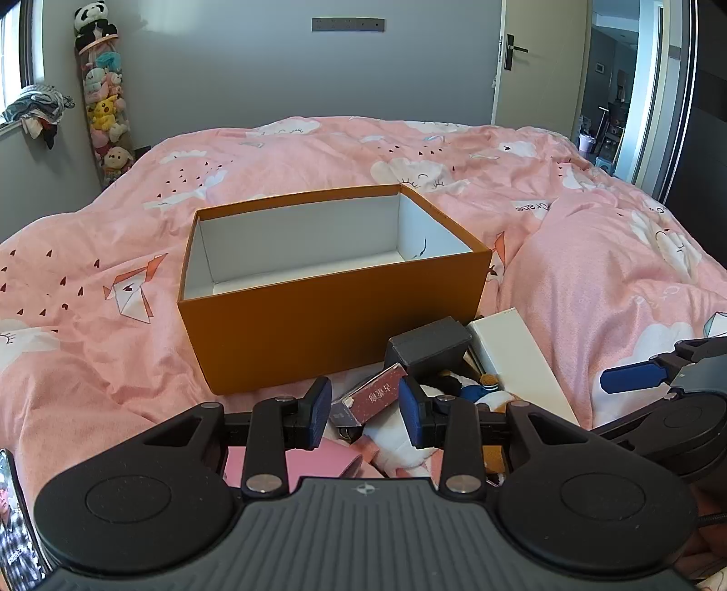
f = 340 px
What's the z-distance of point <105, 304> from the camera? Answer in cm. 37.2 cm
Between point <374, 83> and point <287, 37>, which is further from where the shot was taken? Point <374, 83>
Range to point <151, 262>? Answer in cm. 43.7 cm
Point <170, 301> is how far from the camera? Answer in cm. 38.9 cm
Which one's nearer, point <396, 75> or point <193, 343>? Point <193, 343>
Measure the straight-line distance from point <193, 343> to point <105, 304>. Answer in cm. 24.3 cm
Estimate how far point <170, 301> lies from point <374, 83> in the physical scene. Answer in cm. 194.7 cm
